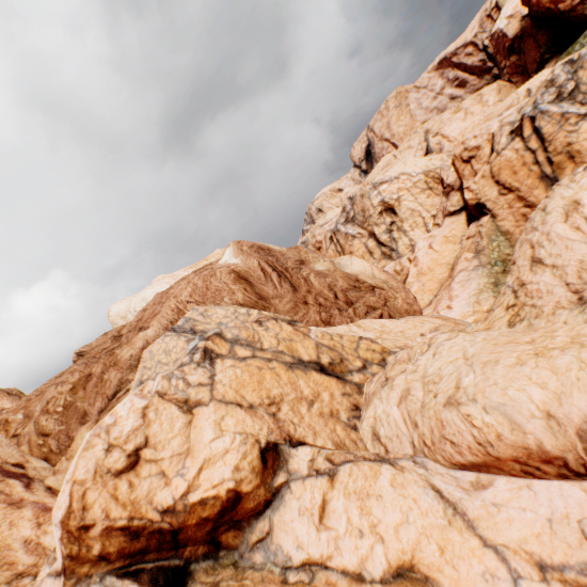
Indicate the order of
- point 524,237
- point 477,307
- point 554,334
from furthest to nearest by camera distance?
point 477,307 > point 524,237 > point 554,334

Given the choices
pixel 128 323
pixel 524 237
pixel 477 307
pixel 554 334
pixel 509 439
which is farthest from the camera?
pixel 477 307

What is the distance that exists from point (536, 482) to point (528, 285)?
172 inches

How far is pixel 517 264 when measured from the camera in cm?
882

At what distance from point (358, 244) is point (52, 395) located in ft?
120

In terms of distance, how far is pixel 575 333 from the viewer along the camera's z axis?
6148 mm

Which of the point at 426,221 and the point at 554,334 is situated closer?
the point at 554,334

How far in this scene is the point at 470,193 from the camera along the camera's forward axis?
83.0 ft

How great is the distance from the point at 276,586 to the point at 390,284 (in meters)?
19.9

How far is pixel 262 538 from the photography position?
284 inches

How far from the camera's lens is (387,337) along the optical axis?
16892mm

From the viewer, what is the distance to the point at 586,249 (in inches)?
286

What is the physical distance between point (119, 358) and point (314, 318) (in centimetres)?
917

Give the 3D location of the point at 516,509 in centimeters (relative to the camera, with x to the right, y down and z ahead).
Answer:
(369, 360, 578)

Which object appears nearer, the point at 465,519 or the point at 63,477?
the point at 465,519

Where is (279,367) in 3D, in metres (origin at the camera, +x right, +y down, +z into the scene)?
(-0.45, 2.23, 10.25)

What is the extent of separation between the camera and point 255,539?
24.0ft

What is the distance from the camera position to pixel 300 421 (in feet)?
29.3

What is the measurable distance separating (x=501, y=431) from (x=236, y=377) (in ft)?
20.4

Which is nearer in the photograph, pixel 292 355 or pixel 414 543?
pixel 414 543

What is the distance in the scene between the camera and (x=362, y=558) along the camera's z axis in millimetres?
6174

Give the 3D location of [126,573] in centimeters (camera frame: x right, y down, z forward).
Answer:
(-332, 556, 669)

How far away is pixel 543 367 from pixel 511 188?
20.8 m
